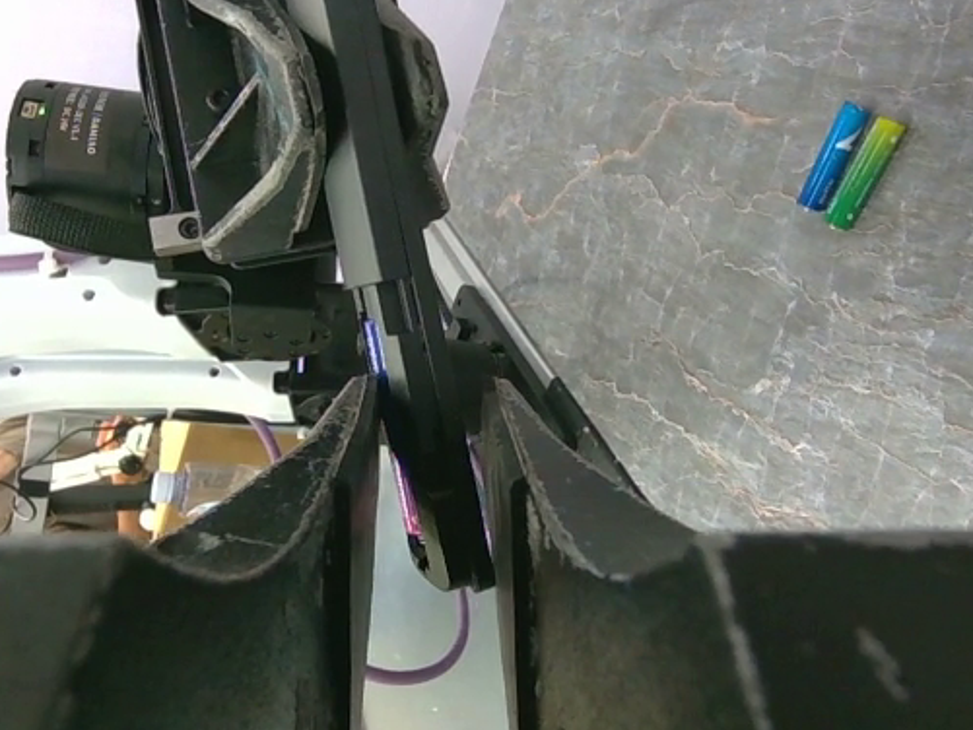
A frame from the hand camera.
1. left/right distance from the fingertips to the blue battery located at column 853, row 119
0.163 metres right
2. What distance along the pointing axis separates the jaws from the blue battery located at column 853, row 119?
Approximately 0.155 metres
